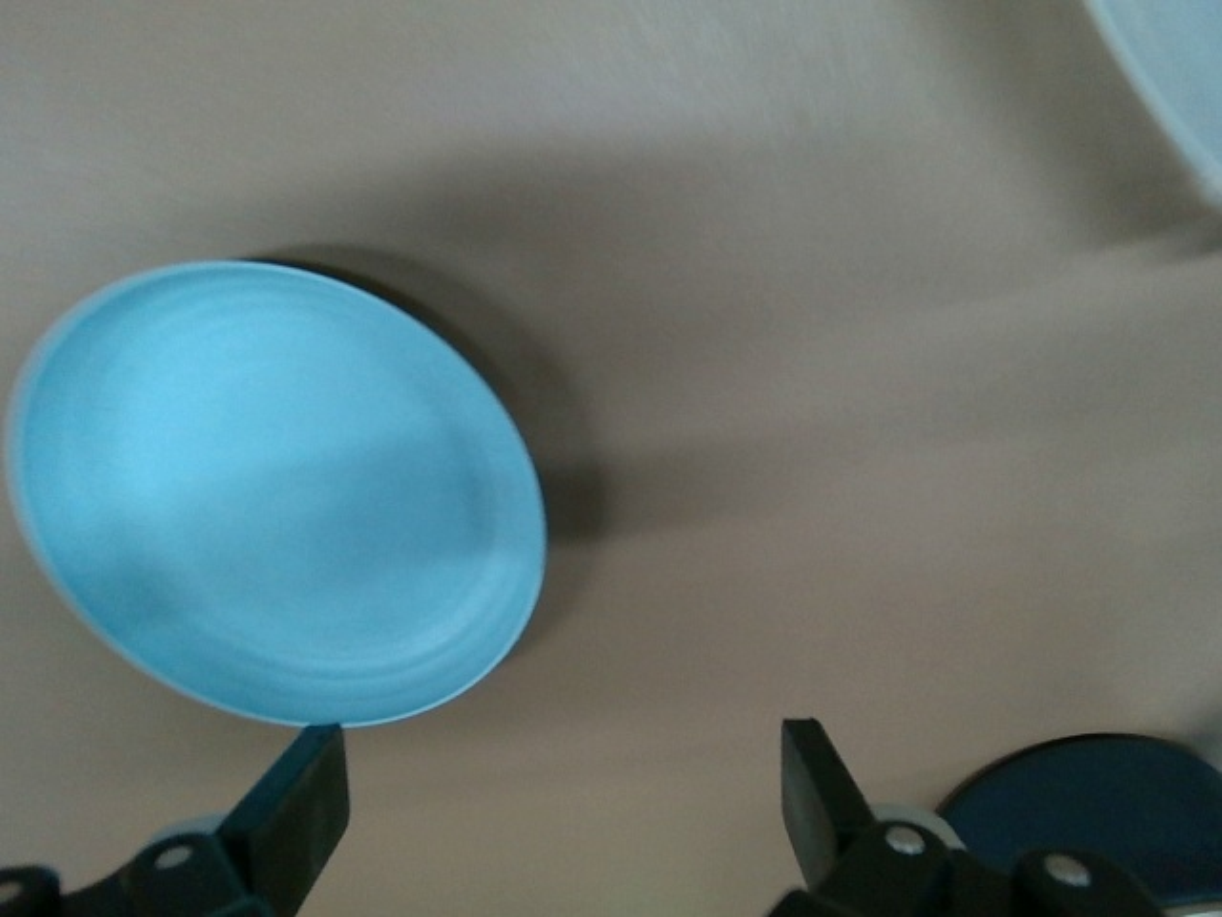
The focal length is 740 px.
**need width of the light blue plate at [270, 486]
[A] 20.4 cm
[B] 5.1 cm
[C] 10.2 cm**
[A] 20.4 cm

